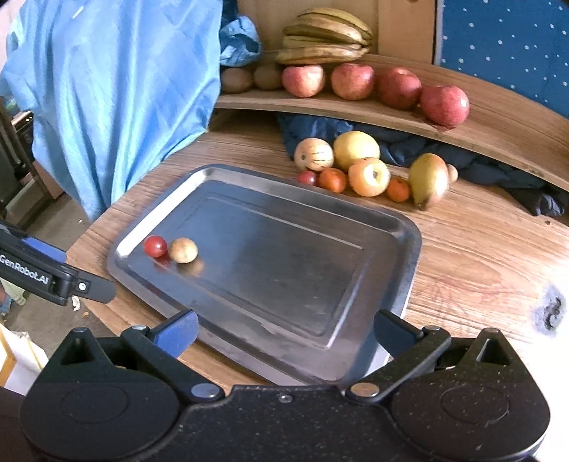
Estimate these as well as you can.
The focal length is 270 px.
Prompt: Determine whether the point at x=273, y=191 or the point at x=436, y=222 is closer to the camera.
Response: point at x=436, y=222

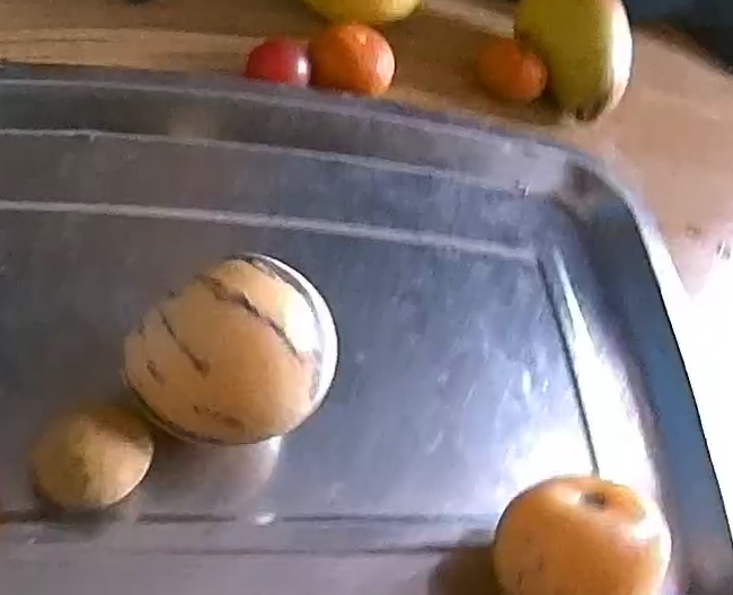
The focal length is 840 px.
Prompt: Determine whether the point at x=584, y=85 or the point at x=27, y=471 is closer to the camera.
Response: point at x=27, y=471

